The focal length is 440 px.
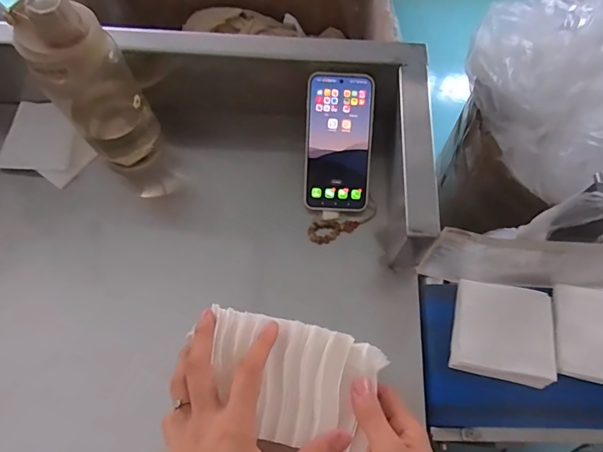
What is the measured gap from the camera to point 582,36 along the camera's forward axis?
0.775m

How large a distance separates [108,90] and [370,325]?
1.284 ft

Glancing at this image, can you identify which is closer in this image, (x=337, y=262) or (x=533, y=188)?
(x=337, y=262)

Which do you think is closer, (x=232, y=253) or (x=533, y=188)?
(x=232, y=253)

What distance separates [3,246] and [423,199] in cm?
46.3

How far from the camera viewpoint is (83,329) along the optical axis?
49.7 cm

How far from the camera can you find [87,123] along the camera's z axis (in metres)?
0.526

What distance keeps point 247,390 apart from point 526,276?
0.311 metres

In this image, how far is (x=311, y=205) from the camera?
52.2 centimetres

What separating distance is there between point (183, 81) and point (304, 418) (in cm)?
47.5

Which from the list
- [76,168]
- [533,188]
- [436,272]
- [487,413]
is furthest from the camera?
[533,188]

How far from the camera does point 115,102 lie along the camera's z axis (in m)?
0.532

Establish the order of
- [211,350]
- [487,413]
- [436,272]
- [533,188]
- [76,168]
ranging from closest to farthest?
[211,350]
[487,413]
[436,272]
[76,168]
[533,188]

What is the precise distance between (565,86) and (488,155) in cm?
17.3

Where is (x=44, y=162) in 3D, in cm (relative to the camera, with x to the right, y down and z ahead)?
(-32.4, -8.0, 58.4)

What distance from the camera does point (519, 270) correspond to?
1.445 feet

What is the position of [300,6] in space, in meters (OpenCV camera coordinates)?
(-0.001, -0.497, 1.008)

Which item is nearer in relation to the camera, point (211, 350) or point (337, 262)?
point (211, 350)

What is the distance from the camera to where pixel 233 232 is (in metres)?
0.537

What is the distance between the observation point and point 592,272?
1.444 ft

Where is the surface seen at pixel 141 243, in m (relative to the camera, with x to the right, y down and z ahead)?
(-0.183, 0.020, 0.524)

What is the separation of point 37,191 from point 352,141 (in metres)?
0.373

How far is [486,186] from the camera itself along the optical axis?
0.911 meters
